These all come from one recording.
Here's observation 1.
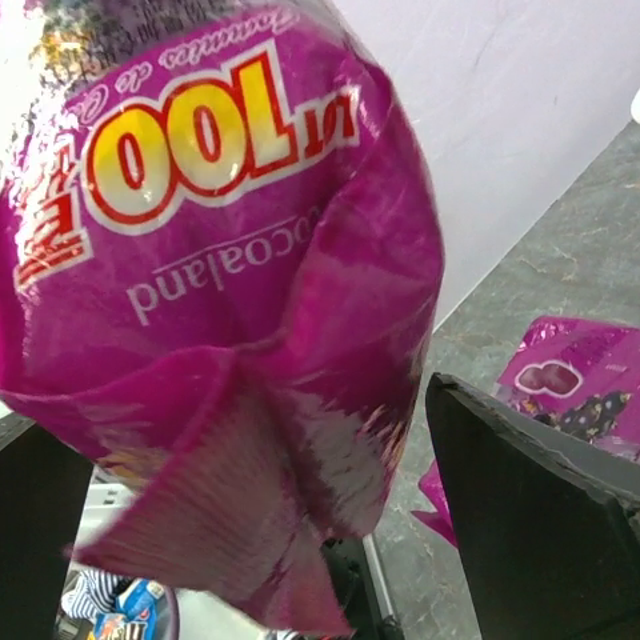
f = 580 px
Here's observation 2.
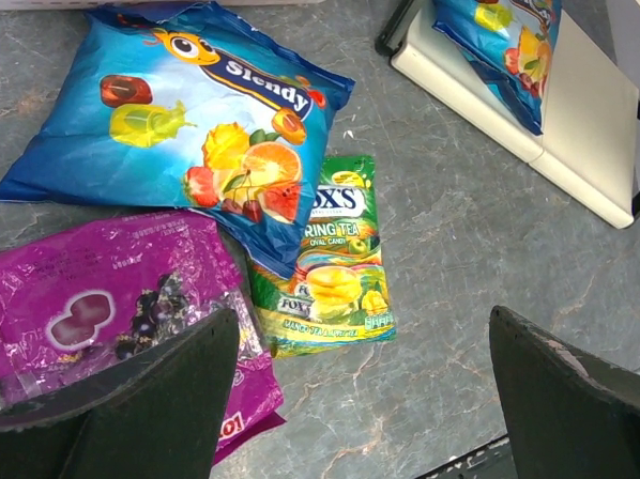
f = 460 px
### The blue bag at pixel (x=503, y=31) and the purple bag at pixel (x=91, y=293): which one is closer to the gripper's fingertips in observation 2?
the purple bag

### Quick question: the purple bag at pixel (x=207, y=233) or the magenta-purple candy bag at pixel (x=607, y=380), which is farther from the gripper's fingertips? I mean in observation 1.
the magenta-purple candy bag

